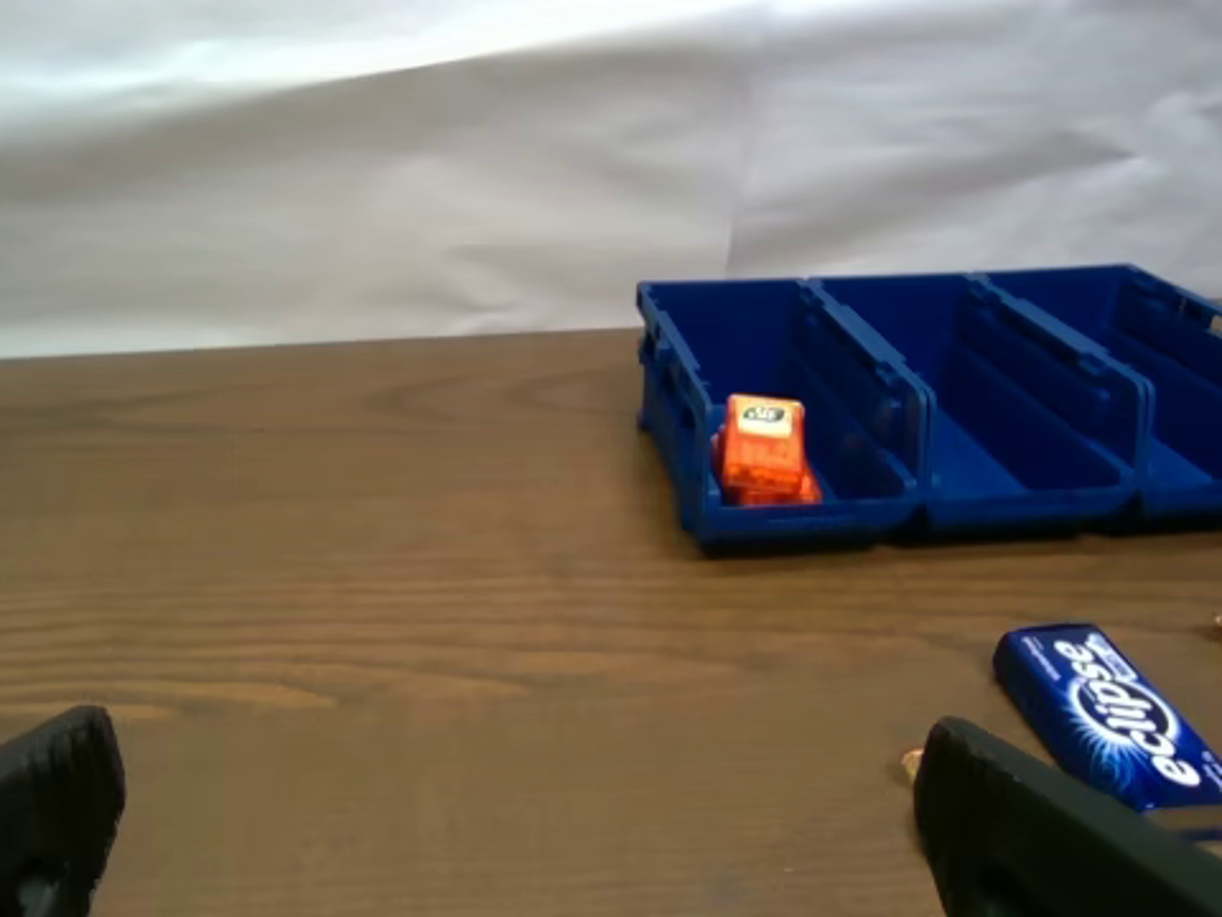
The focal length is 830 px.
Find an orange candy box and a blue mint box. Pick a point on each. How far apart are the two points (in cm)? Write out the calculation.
Orange candy box: at (767, 447), depth: about 38.8 cm
Blue mint box: at (1123, 727), depth: about 27.3 cm
Gap in the image plane: about 12.7 cm
Depth gap = 38.8 - 27.3 = 11.5 cm
Distance = sqrt(gap in the image plane^2 + depth gap^2) = sqrt(12.7^2 + 11.5^2) = 17.1 cm
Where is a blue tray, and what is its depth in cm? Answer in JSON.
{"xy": [800, 520], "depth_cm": 37.1}
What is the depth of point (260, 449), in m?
0.48
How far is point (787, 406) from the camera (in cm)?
40.2
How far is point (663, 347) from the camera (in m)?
0.41
